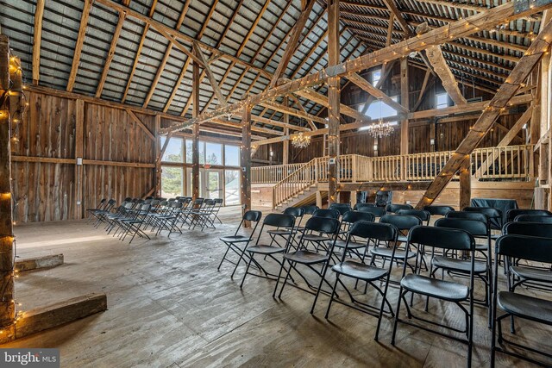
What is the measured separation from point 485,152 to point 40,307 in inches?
442

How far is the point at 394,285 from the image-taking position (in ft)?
10.7

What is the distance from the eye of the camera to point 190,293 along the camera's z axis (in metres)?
3.04

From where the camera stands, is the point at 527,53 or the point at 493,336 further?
the point at 527,53

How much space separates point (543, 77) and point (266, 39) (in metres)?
9.21

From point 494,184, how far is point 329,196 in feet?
17.5

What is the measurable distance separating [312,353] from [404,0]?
995 centimetres

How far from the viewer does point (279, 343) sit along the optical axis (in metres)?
2.05

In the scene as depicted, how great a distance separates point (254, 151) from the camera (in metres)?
17.5

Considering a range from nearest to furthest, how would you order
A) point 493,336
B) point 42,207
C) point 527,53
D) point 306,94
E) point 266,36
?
point 493,336 → point 527,53 → point 306,94 → point 42,207 → point 266,36

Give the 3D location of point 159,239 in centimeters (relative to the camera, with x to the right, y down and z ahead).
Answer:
(-275, 130, 611)

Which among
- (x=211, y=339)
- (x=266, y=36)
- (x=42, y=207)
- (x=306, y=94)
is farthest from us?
(x=266, y=36)

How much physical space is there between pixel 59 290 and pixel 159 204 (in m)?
4.68

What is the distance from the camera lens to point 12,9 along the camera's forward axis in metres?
7.40

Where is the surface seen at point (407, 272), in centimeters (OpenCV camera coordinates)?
(192, 129, 379)

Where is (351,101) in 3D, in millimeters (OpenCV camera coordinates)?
(4571, -5015, 15750)

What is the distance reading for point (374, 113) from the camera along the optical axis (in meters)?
14.2

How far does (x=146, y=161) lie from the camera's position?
1205 cm

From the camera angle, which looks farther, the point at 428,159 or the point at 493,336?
the point at 428,159

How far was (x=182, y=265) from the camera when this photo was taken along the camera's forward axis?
13.5 feet

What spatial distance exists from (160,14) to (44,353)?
1006 cm

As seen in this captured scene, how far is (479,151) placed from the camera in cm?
846

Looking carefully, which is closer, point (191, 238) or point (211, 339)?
point (211, 339)
